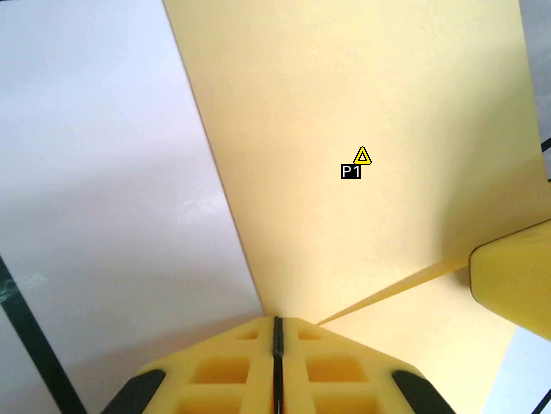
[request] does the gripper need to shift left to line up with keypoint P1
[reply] no
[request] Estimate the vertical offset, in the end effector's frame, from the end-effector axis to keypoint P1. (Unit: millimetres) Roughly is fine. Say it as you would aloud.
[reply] thirty-nine millimetres up
